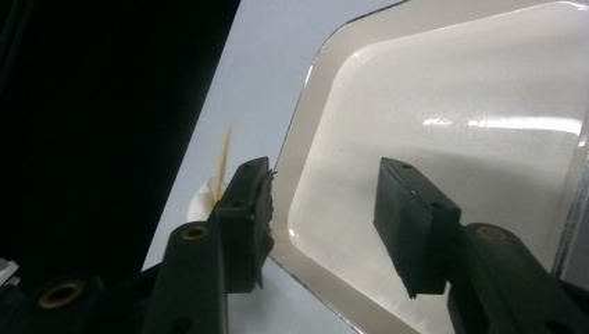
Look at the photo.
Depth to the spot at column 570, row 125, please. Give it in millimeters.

Roughly 97 millimeters from the viewpoint.

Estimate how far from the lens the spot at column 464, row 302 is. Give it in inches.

Looks like 2.5 inches.

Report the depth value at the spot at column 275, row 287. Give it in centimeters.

It's roughly 19.4 centimeters from the lens.

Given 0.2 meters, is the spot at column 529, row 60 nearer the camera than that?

Yes.

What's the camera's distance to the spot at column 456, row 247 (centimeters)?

Roughly 6.9 centimeters from the viewpoint.

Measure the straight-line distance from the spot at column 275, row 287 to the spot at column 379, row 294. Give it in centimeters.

Just about 8.1 centimeters.

